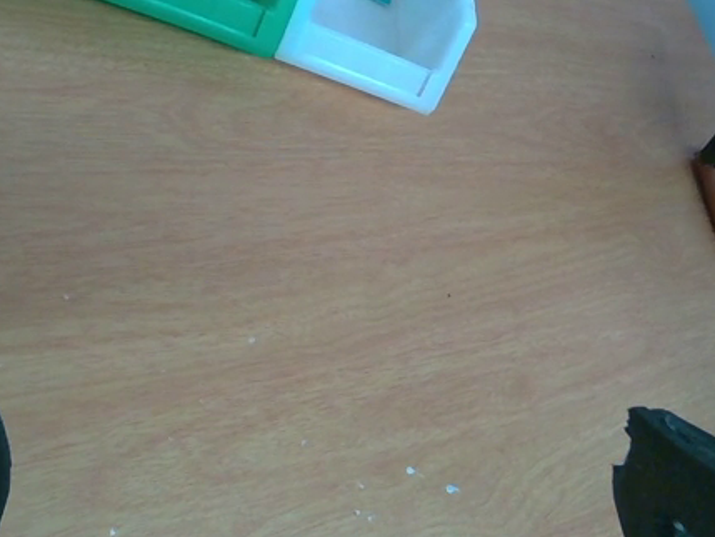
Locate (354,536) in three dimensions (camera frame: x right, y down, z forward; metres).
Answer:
(-0.002, 0.139, 0.354)

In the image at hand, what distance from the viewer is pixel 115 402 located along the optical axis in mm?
312

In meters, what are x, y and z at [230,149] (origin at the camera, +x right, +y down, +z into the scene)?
(-0.077, -0.073, 0.390)

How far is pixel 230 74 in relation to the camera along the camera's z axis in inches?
16.02

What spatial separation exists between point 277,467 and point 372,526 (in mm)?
62

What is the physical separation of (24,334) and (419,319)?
0.758 ft

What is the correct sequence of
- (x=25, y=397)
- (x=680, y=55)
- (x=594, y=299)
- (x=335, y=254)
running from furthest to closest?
(x=680, y=55) > (x=594, y=299) > (x=335, y=254) > (x=25, y=397)

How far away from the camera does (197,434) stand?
328mm

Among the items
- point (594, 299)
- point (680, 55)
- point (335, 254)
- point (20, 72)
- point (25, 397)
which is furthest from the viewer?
point (680, 55)

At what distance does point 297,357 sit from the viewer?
1.211 feet

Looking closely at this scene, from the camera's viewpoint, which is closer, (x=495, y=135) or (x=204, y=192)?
(x=204, y=192)

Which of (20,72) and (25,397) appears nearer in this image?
(25,397)

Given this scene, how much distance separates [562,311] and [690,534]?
42.4cm

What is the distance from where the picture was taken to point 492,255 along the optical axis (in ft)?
1.56

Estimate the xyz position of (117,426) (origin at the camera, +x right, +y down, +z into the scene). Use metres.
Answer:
(-0.114, 0.075, 0.309)

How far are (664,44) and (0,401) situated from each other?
72.1 centimetres

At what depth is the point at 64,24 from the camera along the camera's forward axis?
0.36 meters

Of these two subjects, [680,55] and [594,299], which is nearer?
[594,299]

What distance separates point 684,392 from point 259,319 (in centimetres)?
35.5

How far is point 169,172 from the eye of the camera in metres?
0.36

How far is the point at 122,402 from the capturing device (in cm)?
31.3

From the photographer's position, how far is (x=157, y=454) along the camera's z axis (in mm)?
314

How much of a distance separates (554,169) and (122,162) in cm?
35.0
